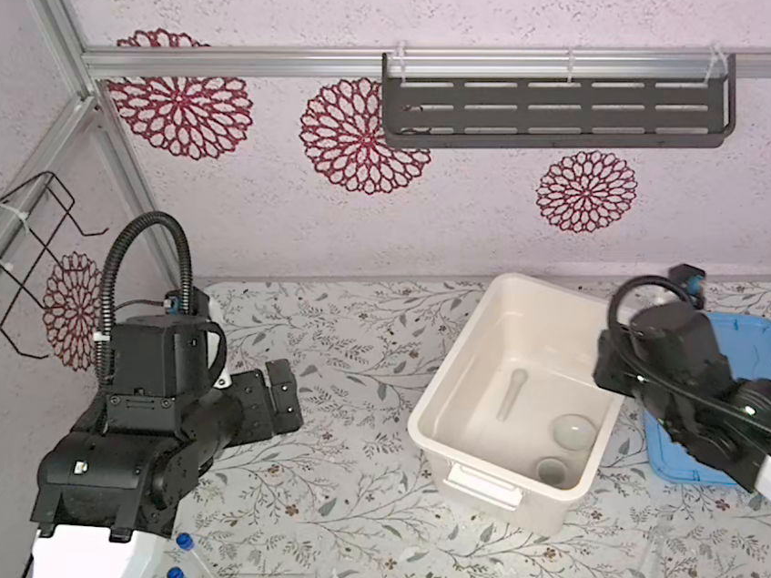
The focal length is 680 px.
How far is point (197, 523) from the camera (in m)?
0.94
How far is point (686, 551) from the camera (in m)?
0.92
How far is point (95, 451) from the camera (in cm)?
44.0
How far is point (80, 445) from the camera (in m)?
0.44
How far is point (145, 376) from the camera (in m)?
0.48
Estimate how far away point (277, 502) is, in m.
0.96
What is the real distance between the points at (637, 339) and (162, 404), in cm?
38.5
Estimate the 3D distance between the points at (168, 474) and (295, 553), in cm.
50.3
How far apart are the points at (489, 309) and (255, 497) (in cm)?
42.8
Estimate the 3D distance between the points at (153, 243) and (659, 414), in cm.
94.5
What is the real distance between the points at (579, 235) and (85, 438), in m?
0.93
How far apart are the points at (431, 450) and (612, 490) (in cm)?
30.8
